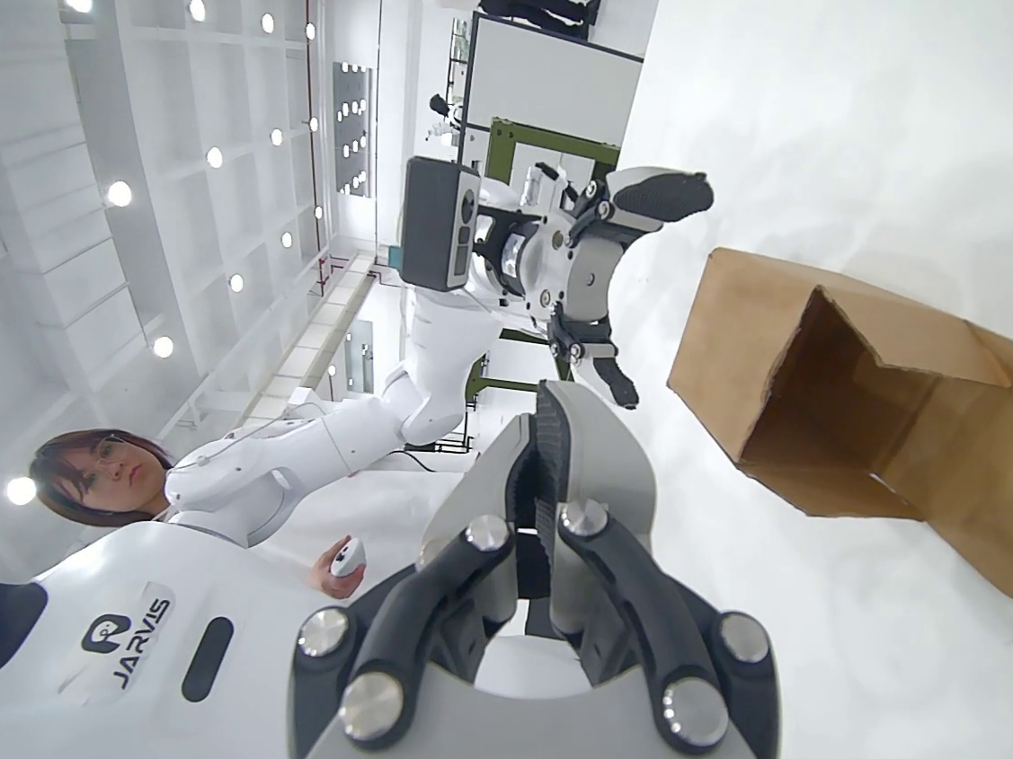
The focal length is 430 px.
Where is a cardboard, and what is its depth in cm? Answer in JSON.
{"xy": [854, 398], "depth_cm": 21.6}
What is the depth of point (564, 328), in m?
0.28
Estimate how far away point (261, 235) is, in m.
5.19
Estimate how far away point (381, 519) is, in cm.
83.4
